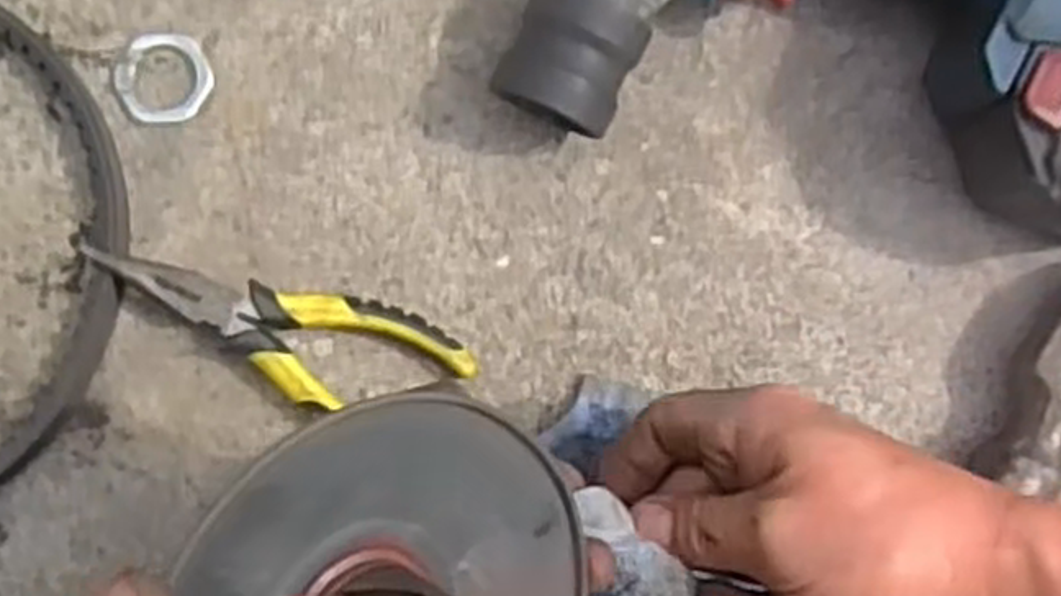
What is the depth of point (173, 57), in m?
0.51
